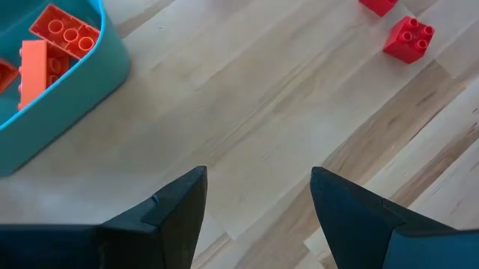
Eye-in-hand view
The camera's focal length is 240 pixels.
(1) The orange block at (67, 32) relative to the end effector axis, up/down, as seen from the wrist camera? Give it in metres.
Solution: 0.070 m up
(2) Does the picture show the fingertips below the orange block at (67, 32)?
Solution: Yes
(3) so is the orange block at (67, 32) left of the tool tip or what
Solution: Yes
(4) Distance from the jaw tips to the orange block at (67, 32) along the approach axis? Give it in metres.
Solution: ~0.143 m
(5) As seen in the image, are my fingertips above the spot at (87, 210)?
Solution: Yes
